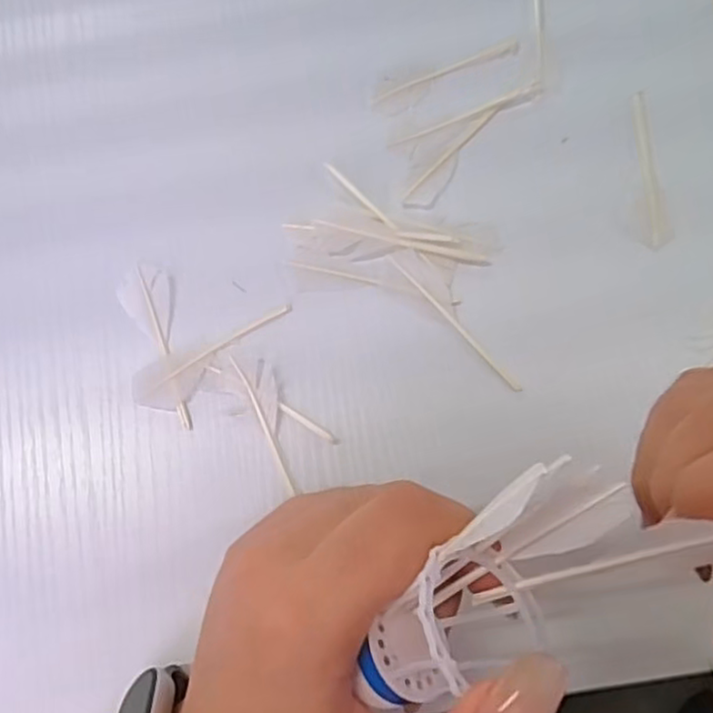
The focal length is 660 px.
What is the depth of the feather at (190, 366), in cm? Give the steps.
Opposite edges: (132, 388), (292, 308)
Physical size ≈ 7.1 cm
Size in the image = √((292 − 132)² + (388 − 308)²) = 179 px
Depth = focal length × physical size / size in the image = 660 × 7.1 / 179 = 26.2 cm
